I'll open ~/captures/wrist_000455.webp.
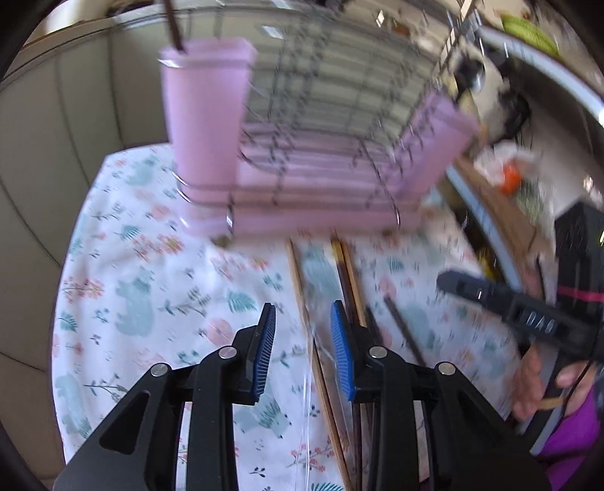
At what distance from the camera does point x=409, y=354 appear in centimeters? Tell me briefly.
Roughly 18.5 cm.

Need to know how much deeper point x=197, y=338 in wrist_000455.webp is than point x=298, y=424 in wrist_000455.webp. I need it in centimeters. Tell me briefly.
2.1 cm behind.

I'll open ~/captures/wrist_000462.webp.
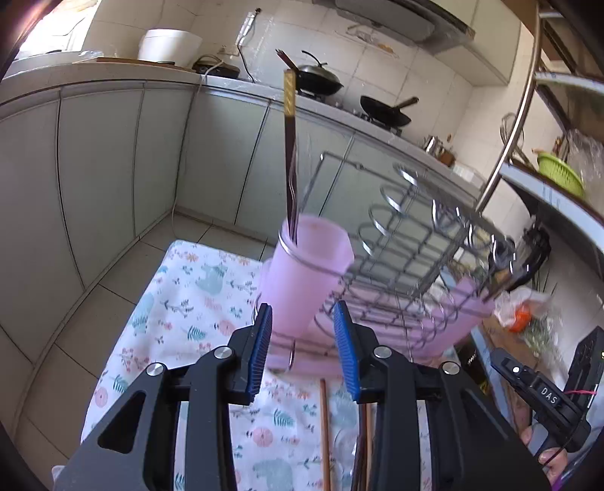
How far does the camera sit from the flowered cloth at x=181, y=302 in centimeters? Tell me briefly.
Approximately 25.9 cm.

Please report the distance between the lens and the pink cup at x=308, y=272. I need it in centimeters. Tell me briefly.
16.5 cm.

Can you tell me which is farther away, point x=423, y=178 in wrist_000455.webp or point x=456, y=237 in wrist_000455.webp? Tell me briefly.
Point x=456, y=237 in wrist_000455.webp, it's more distant.

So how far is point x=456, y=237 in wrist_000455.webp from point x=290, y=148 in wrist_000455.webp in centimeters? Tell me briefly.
That's roughly 26.0 cm.

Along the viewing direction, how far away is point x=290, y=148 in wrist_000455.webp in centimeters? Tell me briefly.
Depth: 23.5 cm.

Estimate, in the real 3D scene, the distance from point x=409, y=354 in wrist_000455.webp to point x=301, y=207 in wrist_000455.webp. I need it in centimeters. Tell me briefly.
Looks like 17.0 cm.

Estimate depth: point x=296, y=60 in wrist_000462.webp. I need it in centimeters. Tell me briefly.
It's about 111.4 cm away.

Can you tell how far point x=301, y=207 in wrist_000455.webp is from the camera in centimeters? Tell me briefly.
Maybe 20.6 cm.

